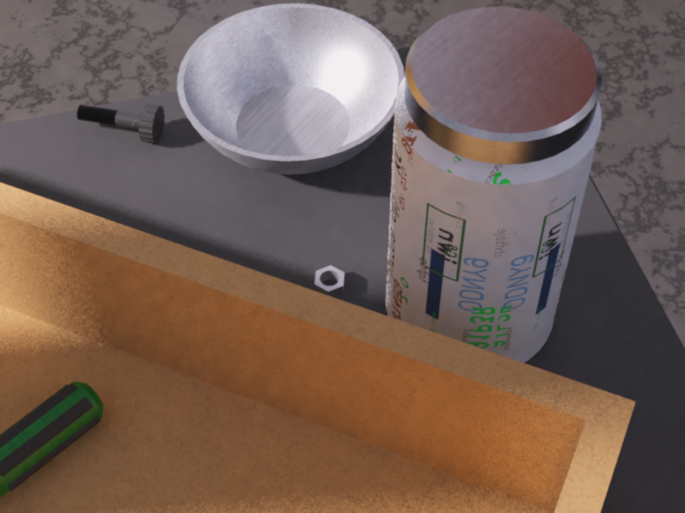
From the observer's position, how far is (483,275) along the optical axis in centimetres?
44.5

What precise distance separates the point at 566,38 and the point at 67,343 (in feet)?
0.812

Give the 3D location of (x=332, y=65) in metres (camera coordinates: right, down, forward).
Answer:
(-0.005, -0.098, 0.608)

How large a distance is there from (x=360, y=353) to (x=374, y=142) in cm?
18.3

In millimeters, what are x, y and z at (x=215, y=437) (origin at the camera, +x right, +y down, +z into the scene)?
(-52, 74, 485)

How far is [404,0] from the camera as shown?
1.793 meters

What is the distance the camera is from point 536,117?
0.396 meters

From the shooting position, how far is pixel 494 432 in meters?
0.437

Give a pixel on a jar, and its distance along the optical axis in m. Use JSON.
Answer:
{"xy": [489, 176], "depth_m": 0.405}

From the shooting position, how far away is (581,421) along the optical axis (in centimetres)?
40.9

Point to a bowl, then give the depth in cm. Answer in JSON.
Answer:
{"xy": [290, 87], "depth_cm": 61.1}

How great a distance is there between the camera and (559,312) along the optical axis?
1.729 ft

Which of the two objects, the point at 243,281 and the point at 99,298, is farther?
the point at 99,298

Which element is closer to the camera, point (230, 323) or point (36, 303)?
point (230, 323)

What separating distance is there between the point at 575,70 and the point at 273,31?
233 mm

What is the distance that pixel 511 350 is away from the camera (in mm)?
490

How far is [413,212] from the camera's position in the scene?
1.441 feet

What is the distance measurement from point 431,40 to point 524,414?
0.137m

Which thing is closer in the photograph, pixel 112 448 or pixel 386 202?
pixel 112 448
